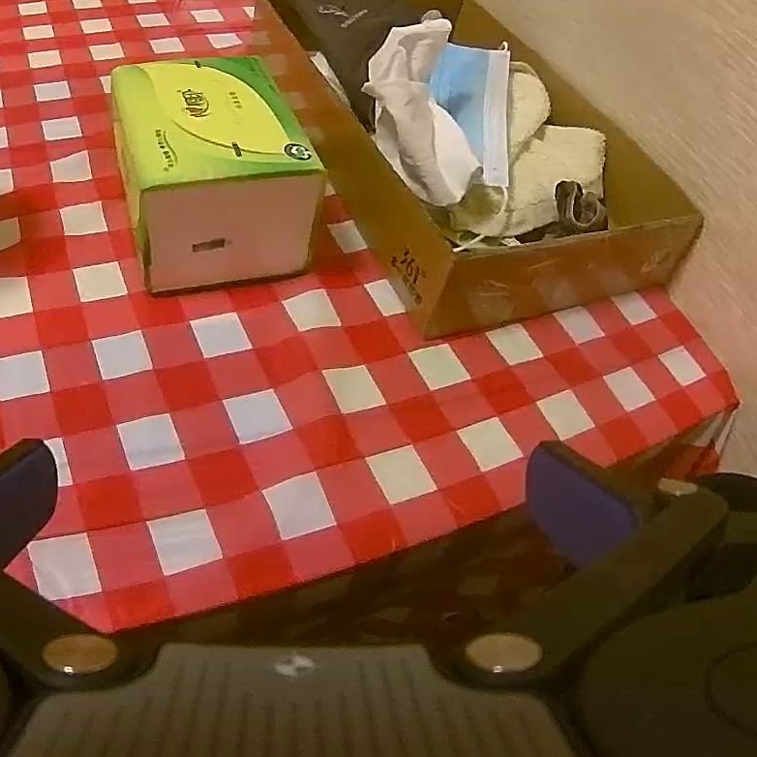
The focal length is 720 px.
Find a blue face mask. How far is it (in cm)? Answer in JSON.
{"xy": [472, 100], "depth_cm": 51.8}
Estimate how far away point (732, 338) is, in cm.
42.4
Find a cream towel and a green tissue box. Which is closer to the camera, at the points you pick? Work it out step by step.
Cream towel: at (564, 153), depth ≈ 51.5 cm
Green tissue box: at (216, 163), depth ≈ 36.0 cm
Depths: 36.0 < 51.5
Closer: green tissue box
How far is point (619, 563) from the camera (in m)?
0.074
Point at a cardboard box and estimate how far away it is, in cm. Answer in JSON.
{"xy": [651, 230], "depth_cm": 41.8}
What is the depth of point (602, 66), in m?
0.506
